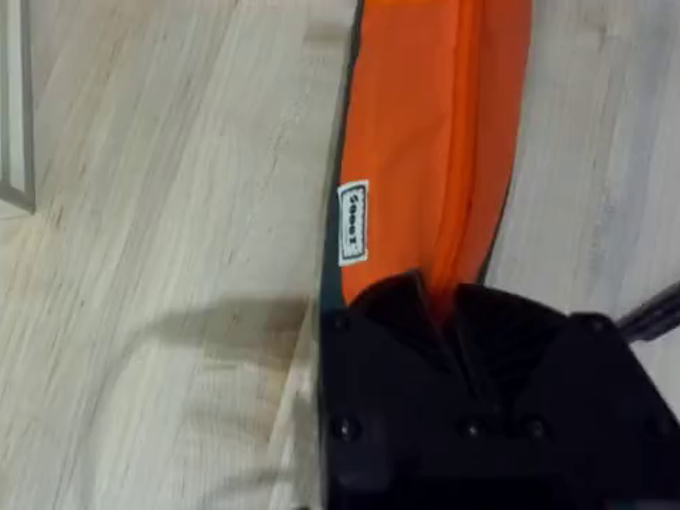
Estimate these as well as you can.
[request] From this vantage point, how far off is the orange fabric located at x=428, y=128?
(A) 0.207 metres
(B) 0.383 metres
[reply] A
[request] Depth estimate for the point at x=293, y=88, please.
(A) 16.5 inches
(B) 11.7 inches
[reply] B
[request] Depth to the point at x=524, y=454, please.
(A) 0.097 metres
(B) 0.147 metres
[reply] A
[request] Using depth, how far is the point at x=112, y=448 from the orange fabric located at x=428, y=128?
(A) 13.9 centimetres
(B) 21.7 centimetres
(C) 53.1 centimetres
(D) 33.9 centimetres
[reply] B
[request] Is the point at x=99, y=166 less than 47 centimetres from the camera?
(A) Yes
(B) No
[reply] A
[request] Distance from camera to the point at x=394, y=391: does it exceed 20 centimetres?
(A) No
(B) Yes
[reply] A
